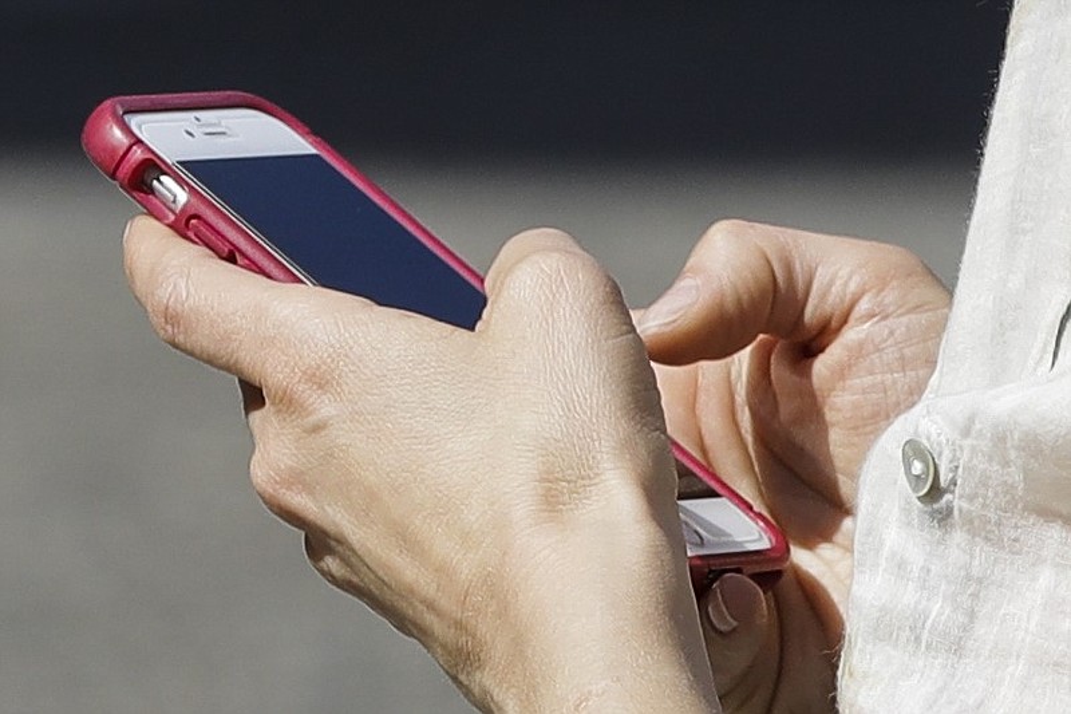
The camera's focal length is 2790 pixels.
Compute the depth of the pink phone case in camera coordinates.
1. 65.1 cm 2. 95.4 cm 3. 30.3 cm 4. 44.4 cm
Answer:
4
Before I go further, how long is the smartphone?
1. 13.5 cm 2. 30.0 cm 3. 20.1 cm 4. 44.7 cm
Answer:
1
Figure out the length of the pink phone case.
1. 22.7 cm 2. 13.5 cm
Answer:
2
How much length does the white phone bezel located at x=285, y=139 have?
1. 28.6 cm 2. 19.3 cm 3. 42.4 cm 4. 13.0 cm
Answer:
4
